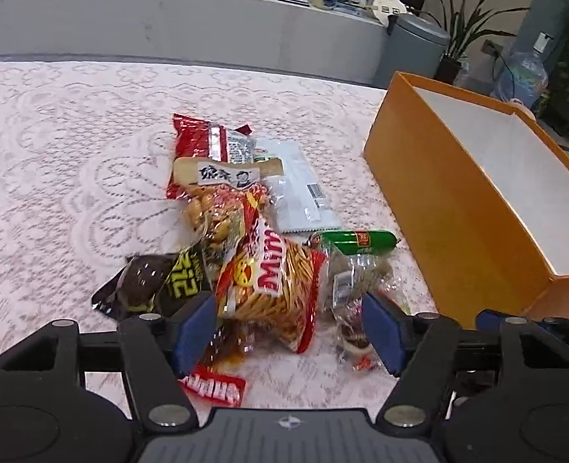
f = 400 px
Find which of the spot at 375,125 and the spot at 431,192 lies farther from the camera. The spot at 375,125
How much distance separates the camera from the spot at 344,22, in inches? About 58.1 inches
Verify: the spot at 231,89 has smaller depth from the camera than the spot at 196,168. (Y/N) N
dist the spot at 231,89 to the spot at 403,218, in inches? About 11.5 inches
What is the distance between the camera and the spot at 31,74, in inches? About 17.1 inches
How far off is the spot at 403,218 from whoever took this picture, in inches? About 15.3 inches
